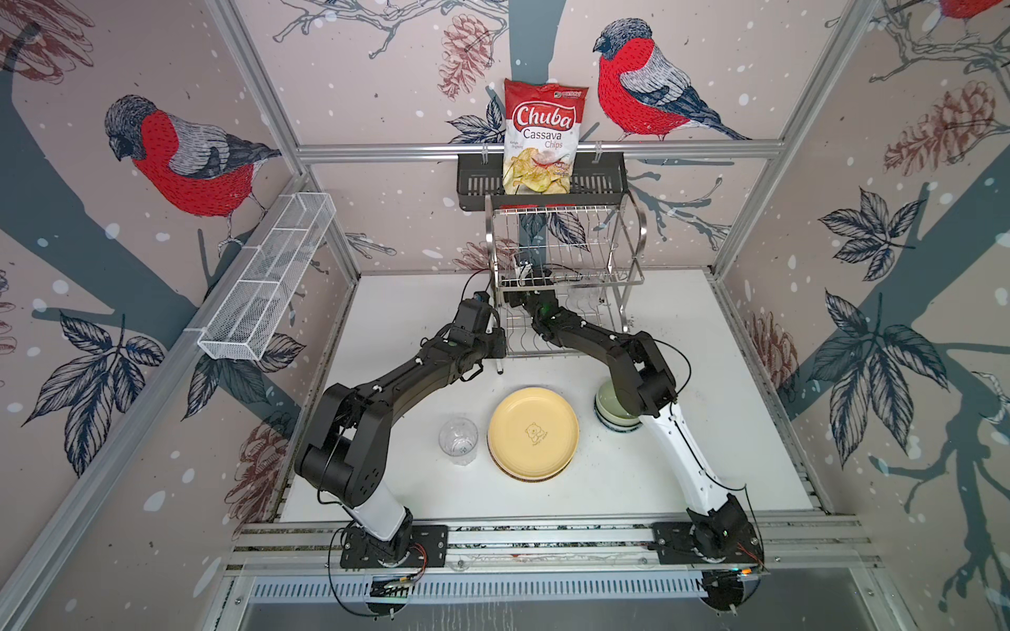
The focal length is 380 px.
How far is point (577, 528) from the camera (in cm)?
77.8
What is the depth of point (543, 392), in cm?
88.8
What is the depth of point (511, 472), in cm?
80.4
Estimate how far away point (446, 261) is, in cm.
126.1
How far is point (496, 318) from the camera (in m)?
0.743
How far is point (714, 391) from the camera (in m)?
0.965
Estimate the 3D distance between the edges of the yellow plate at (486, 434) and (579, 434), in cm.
20.8
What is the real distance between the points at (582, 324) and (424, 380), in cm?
35.7
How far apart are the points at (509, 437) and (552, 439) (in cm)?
9.6
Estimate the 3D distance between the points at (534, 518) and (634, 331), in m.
0.559
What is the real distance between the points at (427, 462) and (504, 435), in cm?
18.0
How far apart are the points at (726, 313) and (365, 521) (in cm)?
107.6
